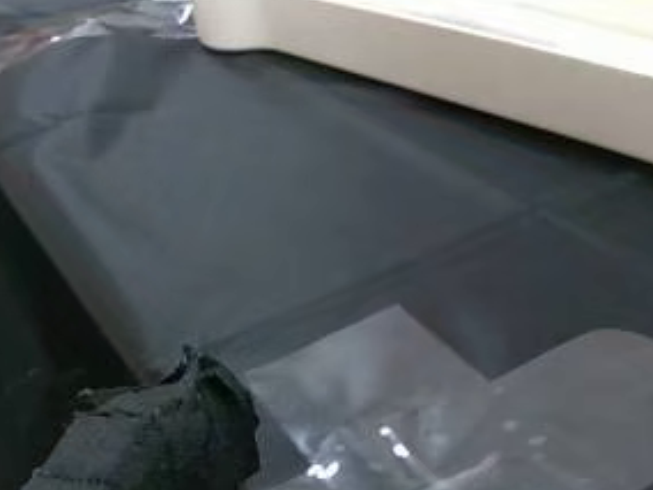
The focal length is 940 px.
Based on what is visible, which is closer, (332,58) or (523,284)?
(523,284)

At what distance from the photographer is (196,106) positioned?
1.459 ft

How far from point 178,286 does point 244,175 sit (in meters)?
0.078

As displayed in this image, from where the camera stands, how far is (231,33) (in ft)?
1.664

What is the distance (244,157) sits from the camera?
39.2 cm

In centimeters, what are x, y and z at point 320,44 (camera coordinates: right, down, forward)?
(-0.1, -9.7, 46.8)

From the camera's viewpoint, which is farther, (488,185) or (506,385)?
(488,185)

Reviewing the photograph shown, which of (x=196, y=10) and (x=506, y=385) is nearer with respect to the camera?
(x=506, y=385)

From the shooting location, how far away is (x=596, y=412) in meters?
0.232

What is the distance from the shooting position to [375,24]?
43.7 centimetres

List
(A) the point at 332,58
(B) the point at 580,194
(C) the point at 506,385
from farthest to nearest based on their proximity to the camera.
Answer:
(A) the point at 332,58, (B) the point at 580,194, (C) the point at 506,385

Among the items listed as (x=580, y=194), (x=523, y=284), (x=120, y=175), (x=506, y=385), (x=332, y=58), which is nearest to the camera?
(x=506, y=385)

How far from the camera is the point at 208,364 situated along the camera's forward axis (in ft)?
0.349

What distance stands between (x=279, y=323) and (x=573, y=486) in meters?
0.108

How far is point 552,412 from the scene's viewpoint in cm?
23.5

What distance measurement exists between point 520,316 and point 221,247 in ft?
0.361

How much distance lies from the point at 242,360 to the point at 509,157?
15.1 centimetres

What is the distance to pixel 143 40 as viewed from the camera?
0.528 metres

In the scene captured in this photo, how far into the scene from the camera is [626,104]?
1.117ft

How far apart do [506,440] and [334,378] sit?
0.176ft

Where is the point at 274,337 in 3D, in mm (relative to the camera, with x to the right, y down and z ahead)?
(-14, 27, 281)

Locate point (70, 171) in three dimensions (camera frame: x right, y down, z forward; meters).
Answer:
(-0.100, -0.029, 0.397)

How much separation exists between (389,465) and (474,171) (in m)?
0.163
